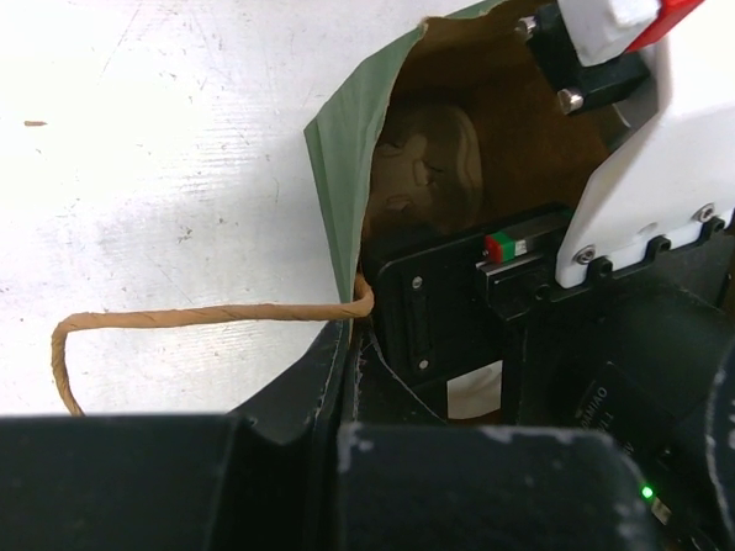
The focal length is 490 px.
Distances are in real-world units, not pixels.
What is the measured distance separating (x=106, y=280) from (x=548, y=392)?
0.302 m

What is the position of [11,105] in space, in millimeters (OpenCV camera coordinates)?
(-221, -106, 297)

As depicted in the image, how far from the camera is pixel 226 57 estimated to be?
33.2 cm

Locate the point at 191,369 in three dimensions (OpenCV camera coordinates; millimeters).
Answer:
(-132, 70, 362)

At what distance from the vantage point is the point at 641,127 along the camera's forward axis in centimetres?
9.9

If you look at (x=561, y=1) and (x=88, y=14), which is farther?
(x=88, y=14)

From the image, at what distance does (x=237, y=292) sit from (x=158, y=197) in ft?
0.284

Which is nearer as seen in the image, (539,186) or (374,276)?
(374,276)

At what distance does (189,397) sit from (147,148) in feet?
0.601

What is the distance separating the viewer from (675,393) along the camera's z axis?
0.113 meters

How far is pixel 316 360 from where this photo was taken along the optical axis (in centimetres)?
10.5

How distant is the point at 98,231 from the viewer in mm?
325

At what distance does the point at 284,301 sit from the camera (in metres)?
0.376

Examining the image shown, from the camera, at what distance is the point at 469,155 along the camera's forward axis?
0.338 meters

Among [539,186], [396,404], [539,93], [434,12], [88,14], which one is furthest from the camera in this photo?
[434,12]

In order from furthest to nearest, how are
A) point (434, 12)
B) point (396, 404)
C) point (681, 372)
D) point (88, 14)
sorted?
1. point (434, 12)
2. point (88, 14)
3. point (681, 372)
4. point (396, 404)

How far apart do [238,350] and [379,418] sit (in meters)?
0.313

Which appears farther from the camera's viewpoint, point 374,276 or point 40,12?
point 40,12

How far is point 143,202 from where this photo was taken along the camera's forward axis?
33.1cm

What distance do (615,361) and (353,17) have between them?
32.1 centimetres

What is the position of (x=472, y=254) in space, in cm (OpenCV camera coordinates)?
(2.8, -0.6, 13.1)

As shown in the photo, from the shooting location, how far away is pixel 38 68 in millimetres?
299

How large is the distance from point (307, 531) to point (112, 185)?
0.323 m
